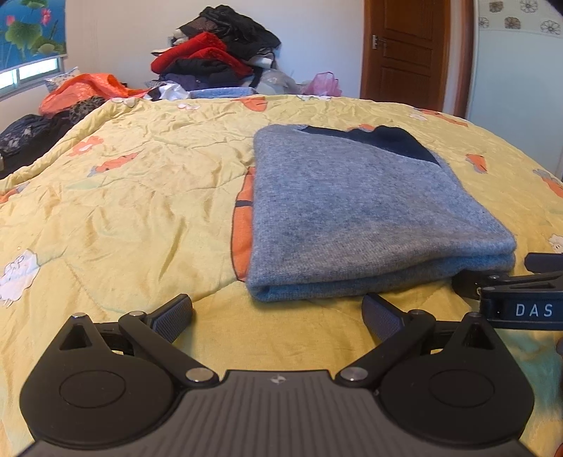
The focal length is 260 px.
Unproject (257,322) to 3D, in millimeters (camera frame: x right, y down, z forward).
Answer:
(-11, 49, 138)

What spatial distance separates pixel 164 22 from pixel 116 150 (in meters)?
2.42

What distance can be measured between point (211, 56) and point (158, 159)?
1501mm

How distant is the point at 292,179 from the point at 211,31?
1889 mm

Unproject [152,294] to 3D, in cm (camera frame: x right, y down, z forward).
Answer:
(-7.7, 3.8, 14.8)

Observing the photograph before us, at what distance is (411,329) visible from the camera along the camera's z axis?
0.08 metres

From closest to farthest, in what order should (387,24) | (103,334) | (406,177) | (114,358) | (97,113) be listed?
(114,358), (103,334), (406,177), (97,113), (387,24)

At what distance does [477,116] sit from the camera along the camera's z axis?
3.365 feet

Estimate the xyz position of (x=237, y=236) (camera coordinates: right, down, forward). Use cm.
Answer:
(-2.9, 0.2, 19.2)

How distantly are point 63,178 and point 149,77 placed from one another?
247.1 cm

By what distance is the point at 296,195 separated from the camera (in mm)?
181

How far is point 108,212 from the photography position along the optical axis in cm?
22.0

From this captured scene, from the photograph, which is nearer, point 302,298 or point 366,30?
point 302,298

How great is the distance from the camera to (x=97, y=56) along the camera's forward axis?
1806 mm

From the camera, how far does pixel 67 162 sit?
1.167 feet

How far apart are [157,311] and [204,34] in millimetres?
1813

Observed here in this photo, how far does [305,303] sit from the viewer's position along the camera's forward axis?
0.15 metres

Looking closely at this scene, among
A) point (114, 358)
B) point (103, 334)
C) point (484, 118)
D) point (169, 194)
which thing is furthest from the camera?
point (484, 118)

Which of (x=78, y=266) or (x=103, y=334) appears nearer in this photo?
(x=103, y=334)

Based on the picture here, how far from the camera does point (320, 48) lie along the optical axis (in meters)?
1.89

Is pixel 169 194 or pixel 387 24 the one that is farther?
pixel 387 24

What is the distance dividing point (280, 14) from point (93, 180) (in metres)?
2.35

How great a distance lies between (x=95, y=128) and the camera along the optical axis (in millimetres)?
502
